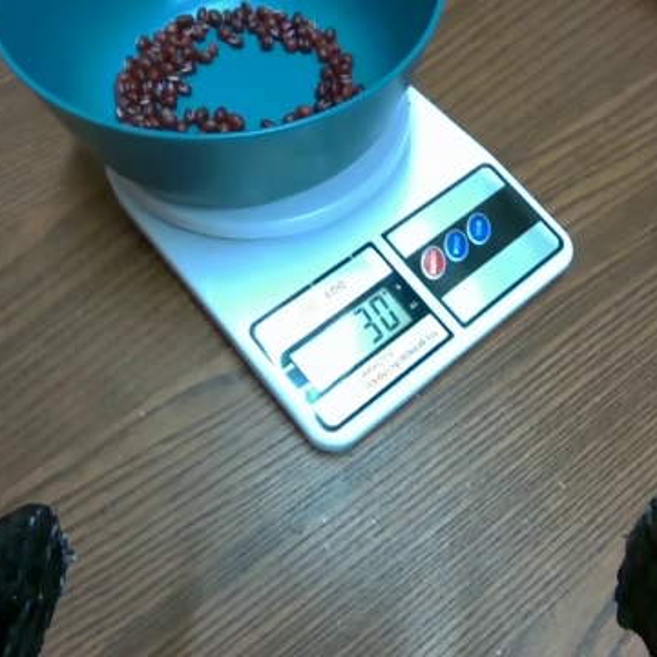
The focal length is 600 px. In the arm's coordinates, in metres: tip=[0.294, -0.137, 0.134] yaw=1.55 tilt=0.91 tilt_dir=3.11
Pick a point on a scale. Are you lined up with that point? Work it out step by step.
Scale: pixel (500, 256)
Going straight down, the gripper lands at: (342, 585)
Error right in the image ≈ 0.068 m
Error up in the image ≈ 0.136 m
Image right, in the arm's axes = (cos(yaw), sin(yaw)) = (cos(1.55), sin(1.55)) = (0.021, 1.000)
Image up, in the arm's axes = (-sin(yaw), cos(yaw)) = (-1.000, 0.021)
Move = error right × image right + error up × image up = 0.068 × (0.021, 1.000) + 0.136 × (-1.000, 0.021) = (-0.135, 0.071) m
New position = tip + move = (0.294, -0.137) + (-0.135, 0.071) = (0.159, -0.066) m
Length of the move = √((-0.135)² + 0.071²) = 0.153 m
Lined up (within 0.02 m)? 0.153 ≥ 0.02, so no
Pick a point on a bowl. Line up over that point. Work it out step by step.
Bowl: pixel (225, 156)
Going straight down, the gripper lands at: (342, 585)
Error right in the image ≈ -0.041 m
Error up in the image ≈ 0.122 m
Image right, in the arm's axes = (cos(yaw), sin(yaw)) = (cos(1.55), sin(1.55)) = (0.021, 1.000)
Image up, in the arm's axes = (-sin(yaw), cos(yaw)) = (-1.000, 0.021)
Move = error right × image right + error up × image up = -0.041 × (0.021, 1.000) + 0.122 × (-1.000, 0.021) = (-0.123, -0.038) m
New position = tip + move = (0.294, -0.137) + (-0.123, -0.038) = (0.171, -0.175) m
Length of the move = √((-0.123)² + (-0.038)²) = 0.129 m
Lined up before moving (within 0.02 m)? 0.129 ≥ 0.02, so no
